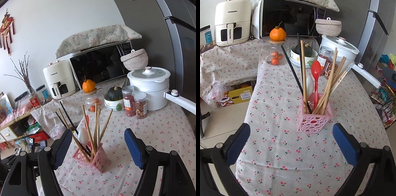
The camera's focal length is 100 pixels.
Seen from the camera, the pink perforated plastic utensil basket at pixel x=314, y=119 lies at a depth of 23.2 centimeters.
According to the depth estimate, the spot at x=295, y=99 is 36.7 centimeters from the camera.
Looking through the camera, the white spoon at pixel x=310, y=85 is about 23.6 centimeters away.
